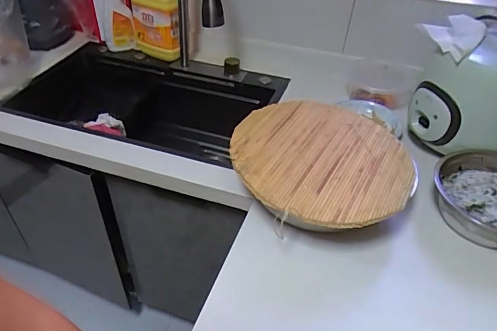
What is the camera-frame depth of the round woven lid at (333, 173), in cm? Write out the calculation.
Edge pixels: (228, 149), (416, 176)
Real size across the view ~ 34.9 cm
Size in the image = sqrt((416 - 228)**2 + (176 - 149)**2) = 190 px
Focal length ~ 390 px
Depth = focal length * real size / size in the image = 390 * 34.9 / 190 = 71.6 cm
